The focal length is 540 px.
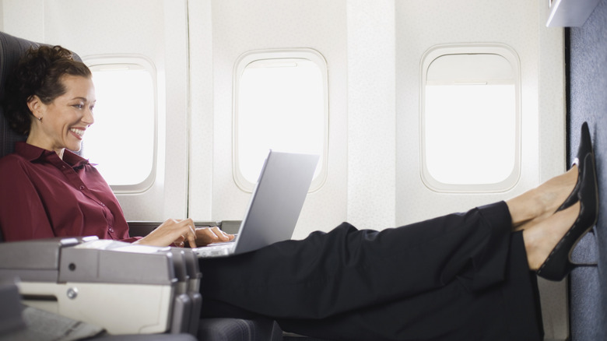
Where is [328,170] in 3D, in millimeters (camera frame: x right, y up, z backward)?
(155, 2, -3398)

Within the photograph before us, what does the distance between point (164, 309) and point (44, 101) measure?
4.07 feet

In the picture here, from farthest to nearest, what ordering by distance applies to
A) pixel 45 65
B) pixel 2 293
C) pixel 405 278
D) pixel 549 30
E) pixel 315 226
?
pixel 315 226 → pixel 549 30 → pixel 45 65 → pixel 405 278 → pixel 2 293

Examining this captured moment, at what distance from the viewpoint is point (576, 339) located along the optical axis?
2584 millimetres

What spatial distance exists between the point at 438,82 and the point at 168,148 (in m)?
1.75

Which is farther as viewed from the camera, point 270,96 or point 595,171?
point 270,96

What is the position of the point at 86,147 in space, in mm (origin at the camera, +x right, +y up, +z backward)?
(-1554, 165, -3846)

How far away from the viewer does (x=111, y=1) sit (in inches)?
142

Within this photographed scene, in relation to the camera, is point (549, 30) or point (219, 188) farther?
point (219, 188)

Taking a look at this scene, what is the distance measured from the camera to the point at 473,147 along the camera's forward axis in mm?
3357

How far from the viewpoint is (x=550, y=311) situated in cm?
291

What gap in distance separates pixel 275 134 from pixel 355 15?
0.93 meters

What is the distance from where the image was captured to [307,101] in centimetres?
351

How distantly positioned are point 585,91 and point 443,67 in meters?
1.19

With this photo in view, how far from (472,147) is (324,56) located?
3.58 ft

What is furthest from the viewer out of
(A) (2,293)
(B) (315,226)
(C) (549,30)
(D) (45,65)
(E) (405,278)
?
(B) (315,226)

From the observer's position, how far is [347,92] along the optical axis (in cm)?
326

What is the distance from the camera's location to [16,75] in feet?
6.41

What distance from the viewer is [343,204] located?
3406 millimetres

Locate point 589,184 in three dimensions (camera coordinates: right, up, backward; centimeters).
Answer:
(93, -4, -174)

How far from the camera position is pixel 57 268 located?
49.4 inches

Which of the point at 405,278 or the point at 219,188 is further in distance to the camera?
the point at 219,188

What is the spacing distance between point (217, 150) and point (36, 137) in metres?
1.48
